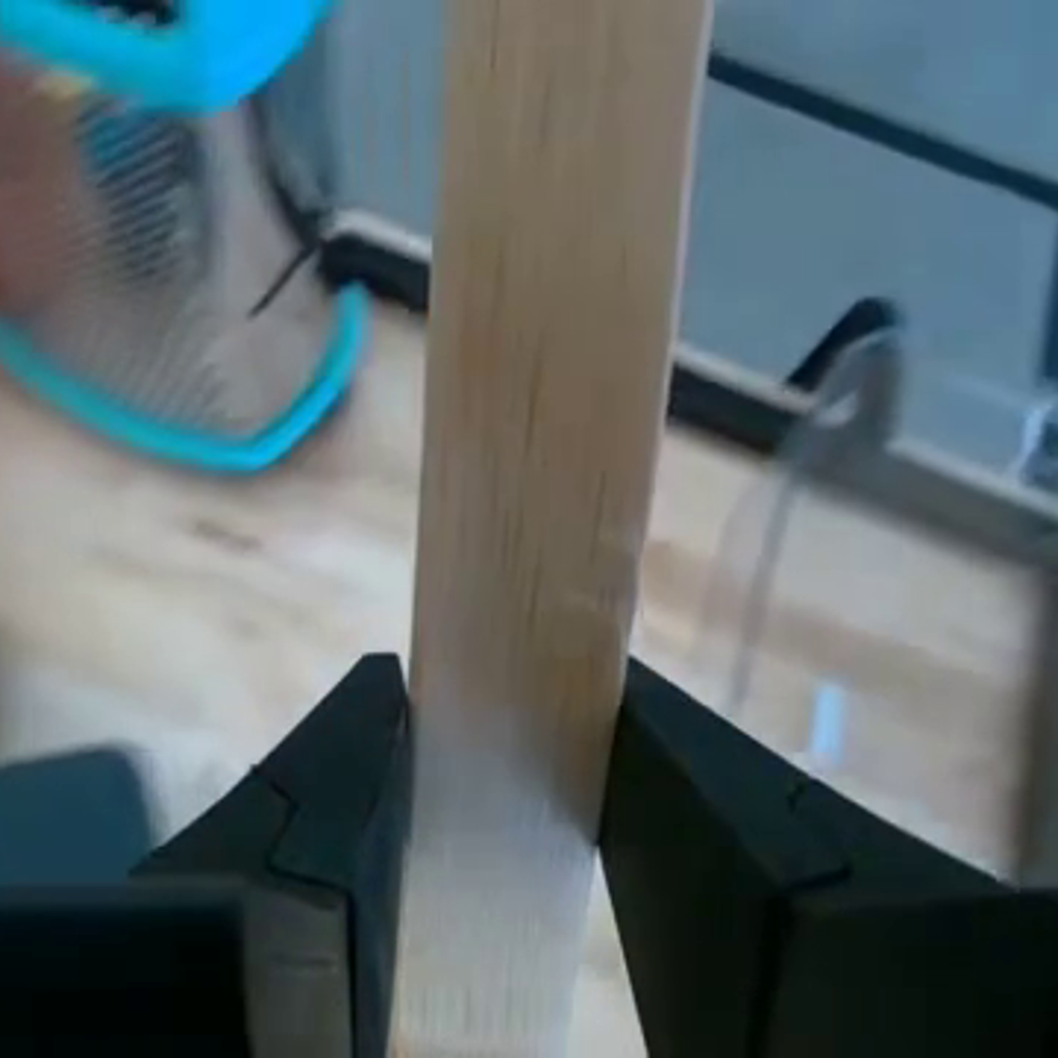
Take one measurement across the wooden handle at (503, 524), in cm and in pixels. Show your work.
Real size ≈ 2.0 cm
Edges: (422, 520), (645, 531)
Apparent size = √((645 − 422)² + (531 − 520)²) = 223 px
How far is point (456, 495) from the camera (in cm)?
8.7
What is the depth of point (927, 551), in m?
0.447
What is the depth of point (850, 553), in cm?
44.2
